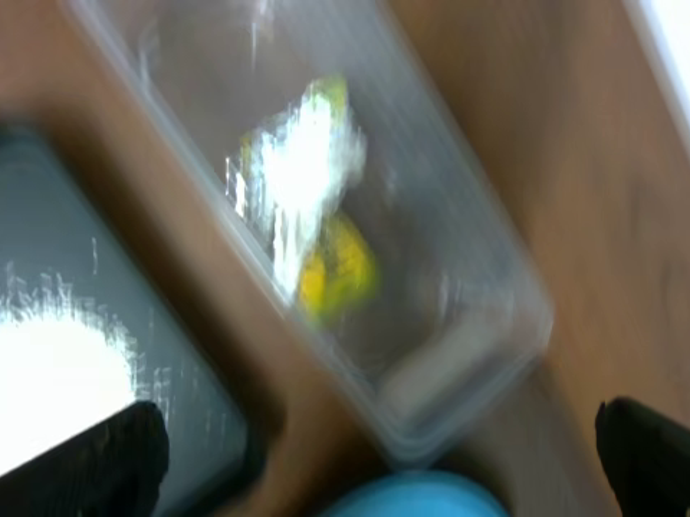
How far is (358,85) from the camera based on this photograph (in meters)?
0.340

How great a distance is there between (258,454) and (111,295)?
150 millimetres

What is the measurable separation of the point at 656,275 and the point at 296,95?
0.385 m

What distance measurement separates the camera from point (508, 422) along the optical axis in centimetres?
39.9

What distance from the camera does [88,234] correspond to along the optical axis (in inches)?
12.13

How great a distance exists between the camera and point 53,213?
303 mm

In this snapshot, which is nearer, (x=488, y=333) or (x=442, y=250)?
(x=488, y=333)

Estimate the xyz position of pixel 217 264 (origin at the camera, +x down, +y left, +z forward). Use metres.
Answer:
(0.004, 0.088, 0.330)

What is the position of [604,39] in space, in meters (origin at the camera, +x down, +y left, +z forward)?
(-0.206, -0.243, 0.418)

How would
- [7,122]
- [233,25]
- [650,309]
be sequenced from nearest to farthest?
[7,122] → [233,25] → [650,309]

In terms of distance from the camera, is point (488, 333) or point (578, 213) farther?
point (578, 213)

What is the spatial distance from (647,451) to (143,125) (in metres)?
0.325

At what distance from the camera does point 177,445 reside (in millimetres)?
326

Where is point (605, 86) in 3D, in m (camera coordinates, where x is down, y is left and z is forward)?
(-0.162, -0.245, 0.421)

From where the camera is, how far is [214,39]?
1.061 feet

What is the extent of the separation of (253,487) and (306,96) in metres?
0.278

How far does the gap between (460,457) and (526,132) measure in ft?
0.937

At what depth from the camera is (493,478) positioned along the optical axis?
398mm

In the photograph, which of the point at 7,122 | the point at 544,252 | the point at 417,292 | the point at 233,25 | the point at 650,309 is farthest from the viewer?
the point at 650,309

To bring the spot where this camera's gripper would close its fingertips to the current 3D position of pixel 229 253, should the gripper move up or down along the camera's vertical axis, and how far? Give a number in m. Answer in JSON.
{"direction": "up", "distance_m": 0.037}

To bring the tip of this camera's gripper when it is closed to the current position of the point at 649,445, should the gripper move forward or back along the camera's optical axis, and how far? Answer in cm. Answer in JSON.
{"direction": "back", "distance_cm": 2.3}

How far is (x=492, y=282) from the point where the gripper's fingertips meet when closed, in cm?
25.5

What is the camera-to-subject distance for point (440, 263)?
0.378m

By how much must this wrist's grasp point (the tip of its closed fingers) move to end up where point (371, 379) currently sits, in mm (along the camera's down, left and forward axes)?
(61, -15, 268)

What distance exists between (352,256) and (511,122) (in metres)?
0.189

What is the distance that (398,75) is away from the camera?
1.104 ft

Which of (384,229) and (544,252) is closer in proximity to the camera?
(384,229)
